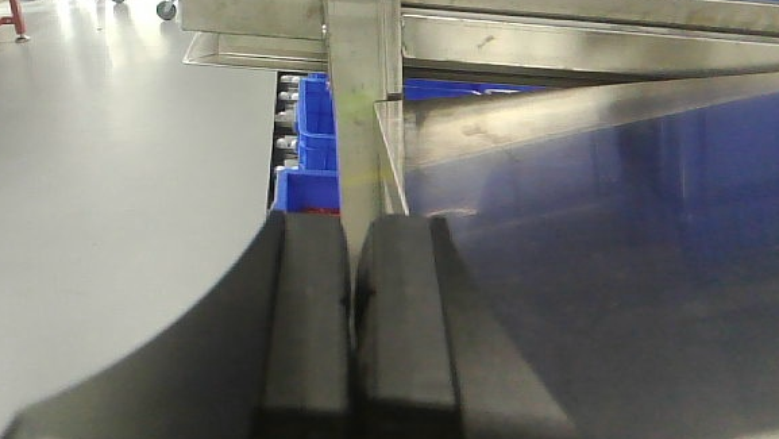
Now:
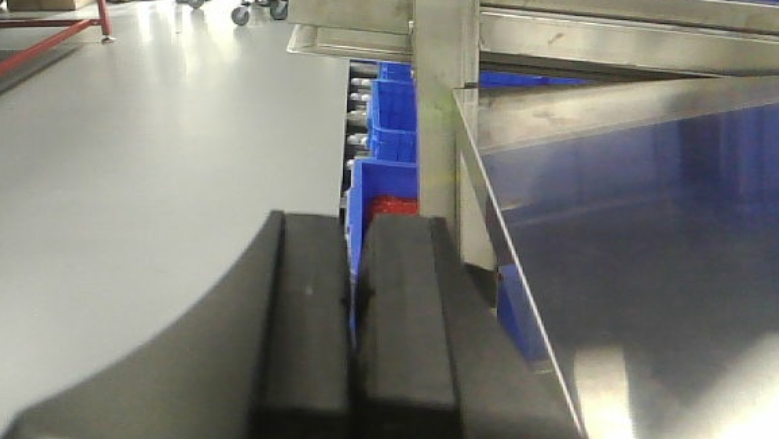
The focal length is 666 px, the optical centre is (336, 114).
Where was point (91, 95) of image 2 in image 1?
[3, 99]
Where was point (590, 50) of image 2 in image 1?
[523, 54]
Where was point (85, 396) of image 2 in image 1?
on the gripper
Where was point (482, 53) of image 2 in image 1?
[406, 60]
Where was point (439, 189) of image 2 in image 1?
[363, 214]
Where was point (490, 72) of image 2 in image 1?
[417, 79]
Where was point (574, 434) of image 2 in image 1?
on the gripper
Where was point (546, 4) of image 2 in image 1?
[474, 3]
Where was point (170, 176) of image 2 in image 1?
[90, 185]
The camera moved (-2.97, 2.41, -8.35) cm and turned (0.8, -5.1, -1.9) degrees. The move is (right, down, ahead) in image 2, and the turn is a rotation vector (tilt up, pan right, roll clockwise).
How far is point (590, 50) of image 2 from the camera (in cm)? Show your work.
Match in image 1: (523, 54)
Lens distortion: small
With the camera's turn undone = (523, 54) rotated by (-0.8, 5.1, 1.9) degrees = (590, 69)
Shift in y = 69 - 50 = 19 px
Pixels from centre = 69 - 114 = -45 px
Depth = (focal length · move down - pixels from centre · move ahead) / shift = (666 · 2.41 - (-45) · (-8.35)) / 19 = (1605.06 - 375.75) / 19 = 1229.31 / 19 = 64.7 cm
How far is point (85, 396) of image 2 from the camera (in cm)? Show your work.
Match in image 1: it moves with the camera, so can't triangulate
Depth by eye ≈ 6.5 cm
